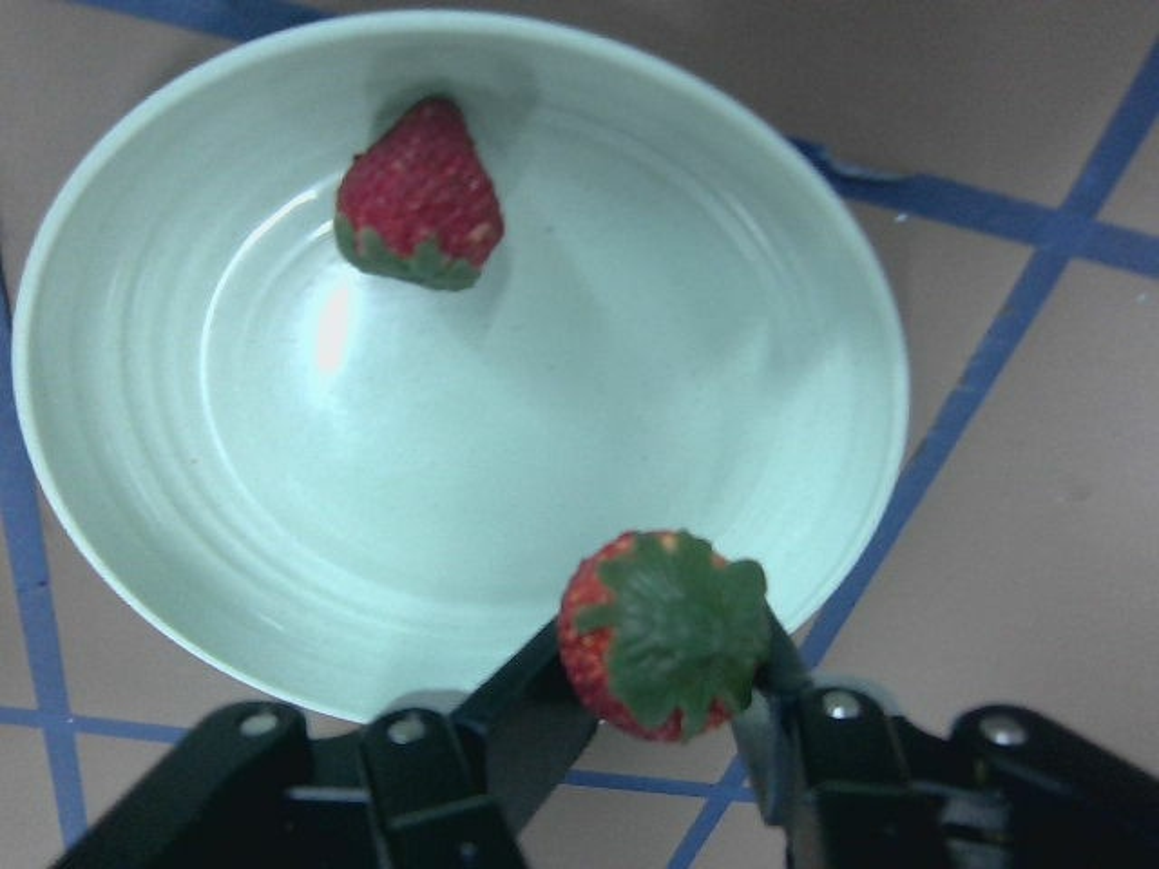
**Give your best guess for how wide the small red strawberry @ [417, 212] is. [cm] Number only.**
3.2

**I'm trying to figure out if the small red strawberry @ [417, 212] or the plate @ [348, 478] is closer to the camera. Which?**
small red strawberry

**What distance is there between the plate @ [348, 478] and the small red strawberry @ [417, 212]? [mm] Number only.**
85

